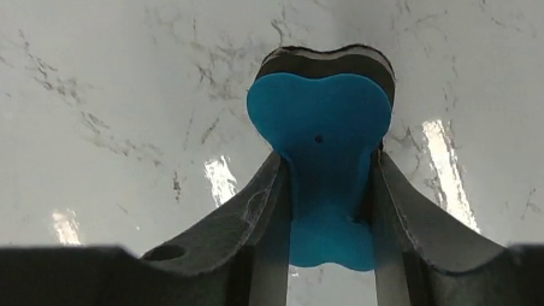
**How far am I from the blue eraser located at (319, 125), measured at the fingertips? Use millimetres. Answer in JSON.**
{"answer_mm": 30}

